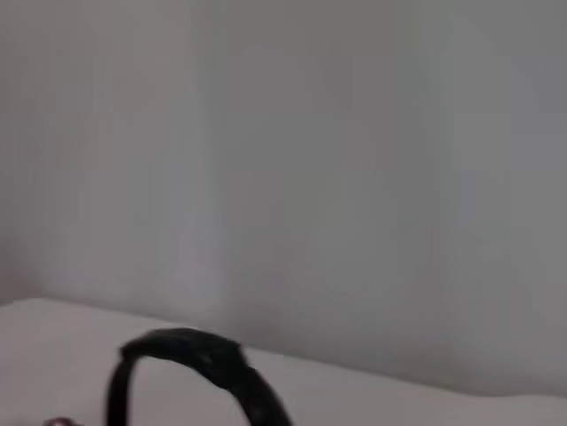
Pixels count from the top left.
In camera coordinates, point [56, 229] has a depth of 83.4 centimeters.
The distance separating point [56, 112] and point [56, 229] is roughly 18.4 centimeters.
In this photo, of point [467, 204] and point [76, 19], the one closer to the camera is point [467, 204].
